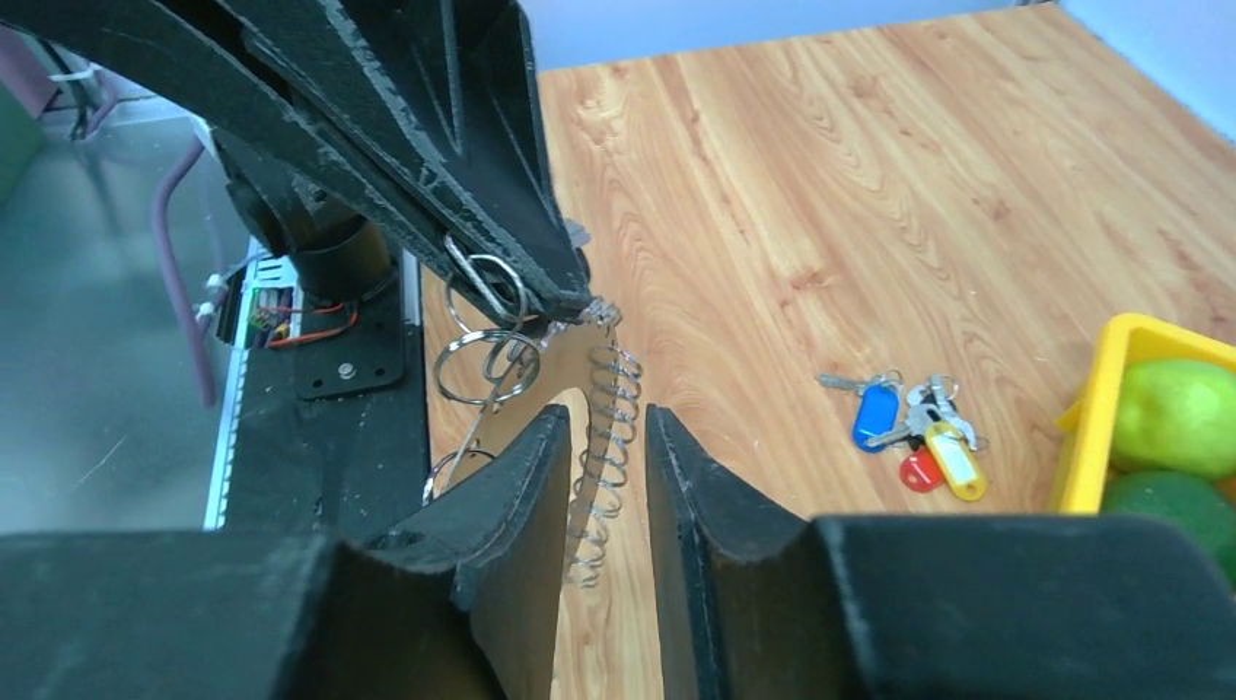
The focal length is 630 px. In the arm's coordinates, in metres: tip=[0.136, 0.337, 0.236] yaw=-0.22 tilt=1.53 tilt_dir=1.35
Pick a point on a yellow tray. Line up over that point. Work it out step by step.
Yellow tray: pixel (1139, 339)
Where the gripper would land: (601, 637)
Gap right in the picture ≈ 0.310 m
Gap up in the picture ≈ 0.145 m
Picture right, in the arm's axes = (cos(yaw), sin(yaw)) = (cos(-0.22), sin(-0.22)) = (0.976, -0.218)
Picture up, in the arm's axes = (-sin(yaw), cos(yaw)) = (0.218, 0.976)
Move = gap right × picture right + gap up × picture up = 0.310 × (0.976, -0.218) + 0.145 × (0.218, 0.976) = (0.334, 0.074) m
New position = tip + move = (0.136, 0.337) + (0.334, 0.074) = (0.470, 0.411) m
Distance to move = √(0.334² + 0.074²) = 0.342 m
Lined up already (within 0.02 m)? 0.342 ≥ 0.02, so no
